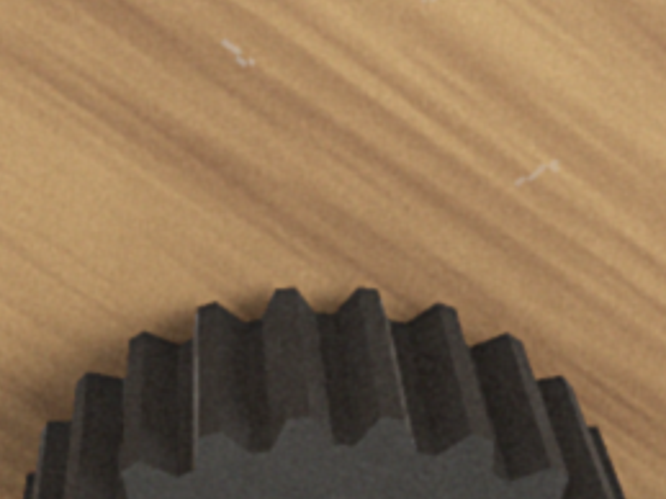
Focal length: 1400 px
Any idea how far the point at [32, 286] is from the point at [153, 284]? Measure in centimeters. Tell me briefly.
Estimated: 0.9 centimeters.
How distant is the point at [644, 387] from the point at [446, 209]? Measure in centimeters. Tell me briefly.
Around 2.3 centimeters.
Checking: how far is the point at [541, 55] from the point at [626, 433]? Measure in centimeters. Tell me briefly.
That's roughly 3.4 centimeters.
So is the point at [32, 286] further from the camera than 20 centimeters, would you say?
no
Give me the depth of the point at [153, 284]. Measure in centimeters. Tell me briefly.
It's roughly 10.5 centimeters from the lens.
Find the distance between the point at [644, 387] and the camera. Measure in centimeters. Tell me briefly.
Maybe 11.4 centimeters.
